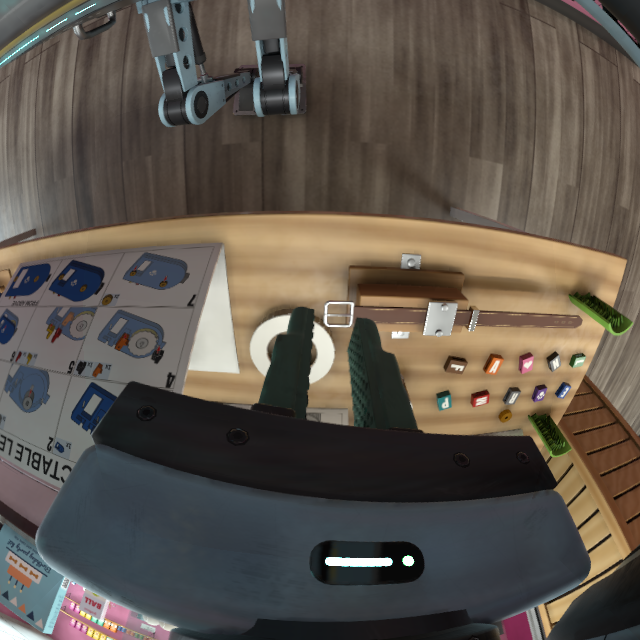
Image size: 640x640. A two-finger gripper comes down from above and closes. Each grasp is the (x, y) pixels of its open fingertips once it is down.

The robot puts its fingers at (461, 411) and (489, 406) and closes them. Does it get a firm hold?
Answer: No

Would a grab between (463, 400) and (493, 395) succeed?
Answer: Yes

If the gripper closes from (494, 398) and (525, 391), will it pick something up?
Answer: Yes

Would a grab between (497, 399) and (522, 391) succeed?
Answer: Yes

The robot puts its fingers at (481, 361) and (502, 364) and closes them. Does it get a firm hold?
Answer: Yes

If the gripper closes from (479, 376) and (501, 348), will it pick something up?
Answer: Yes

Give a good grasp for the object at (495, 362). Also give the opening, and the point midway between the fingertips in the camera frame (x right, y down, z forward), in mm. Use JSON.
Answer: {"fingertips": [[486, 377], [498, 347]], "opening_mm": 56, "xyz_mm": [266, 66, 412]}

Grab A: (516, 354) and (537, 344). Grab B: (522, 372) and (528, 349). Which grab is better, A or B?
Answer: B

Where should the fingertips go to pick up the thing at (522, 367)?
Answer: [[513, 365], [534, 357]]

